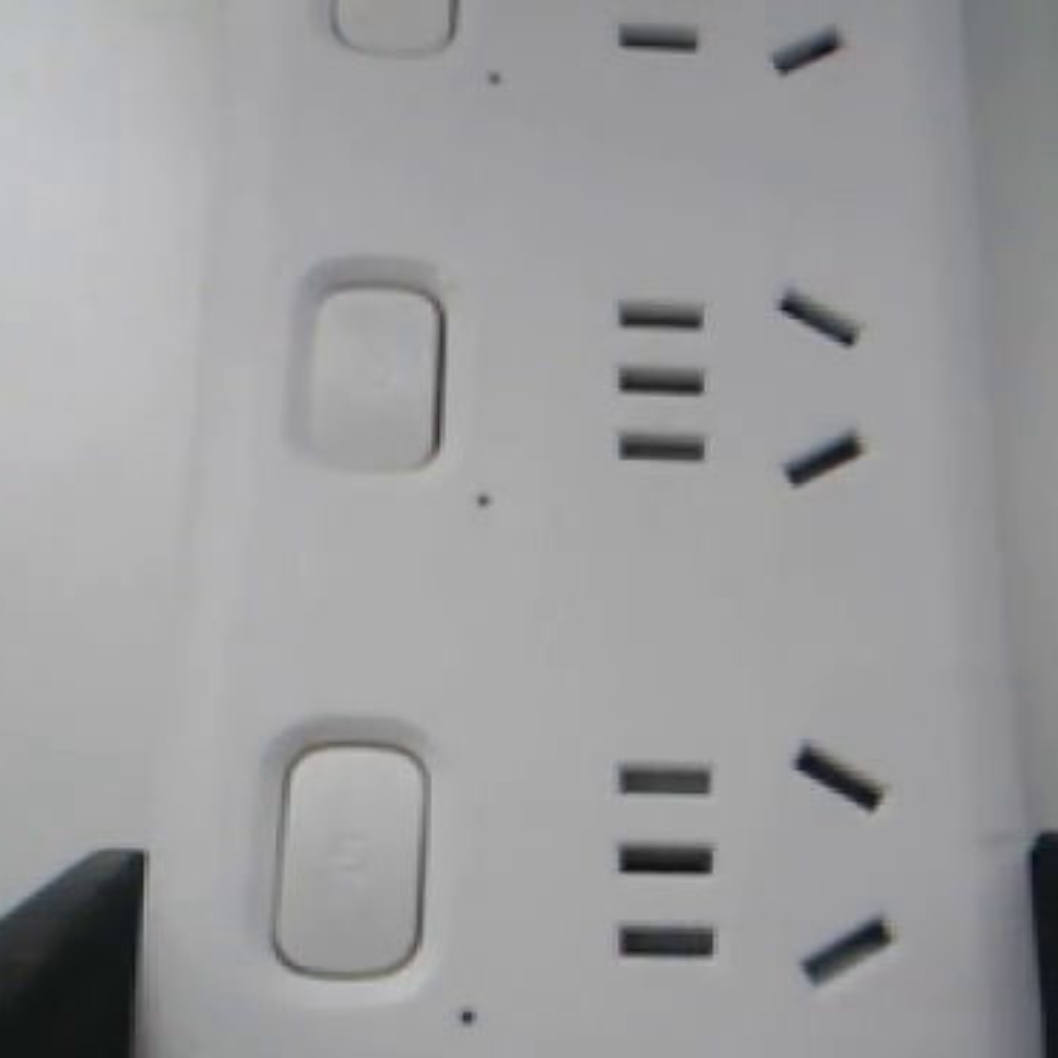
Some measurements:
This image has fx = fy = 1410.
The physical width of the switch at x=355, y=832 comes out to 0.010 meters.
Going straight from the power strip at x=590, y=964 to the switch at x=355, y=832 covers 0.019 meters.
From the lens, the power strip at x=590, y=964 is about 0.099 meters away.
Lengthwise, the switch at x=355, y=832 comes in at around 0.016 meters.
